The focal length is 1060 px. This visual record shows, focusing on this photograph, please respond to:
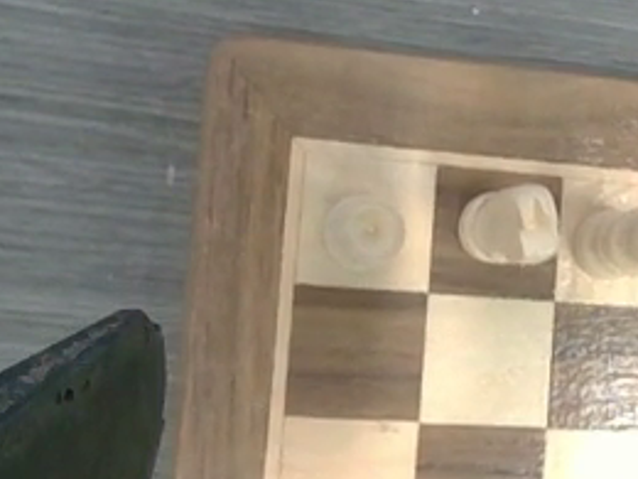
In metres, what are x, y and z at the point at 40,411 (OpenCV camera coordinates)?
(-0.028, 0.018, 0.114)

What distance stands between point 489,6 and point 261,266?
0.093 m

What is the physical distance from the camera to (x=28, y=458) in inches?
4.40

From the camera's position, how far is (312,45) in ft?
0.812

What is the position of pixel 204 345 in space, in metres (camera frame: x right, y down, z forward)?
(-0.024, 0.024, 0.245)

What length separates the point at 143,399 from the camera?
0.147 meters

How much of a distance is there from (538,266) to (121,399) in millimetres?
136

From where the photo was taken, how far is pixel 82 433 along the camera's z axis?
0.409ft

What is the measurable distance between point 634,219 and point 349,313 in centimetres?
7.1

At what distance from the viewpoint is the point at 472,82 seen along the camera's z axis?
9.82 inches

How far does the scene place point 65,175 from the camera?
10.57 inches

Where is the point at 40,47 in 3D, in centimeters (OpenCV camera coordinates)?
(-6.6, -4.6, 26.8)

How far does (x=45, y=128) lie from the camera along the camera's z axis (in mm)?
268

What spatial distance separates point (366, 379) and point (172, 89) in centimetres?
8.7

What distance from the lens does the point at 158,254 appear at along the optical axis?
26.9cm

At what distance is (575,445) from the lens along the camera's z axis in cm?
24.9
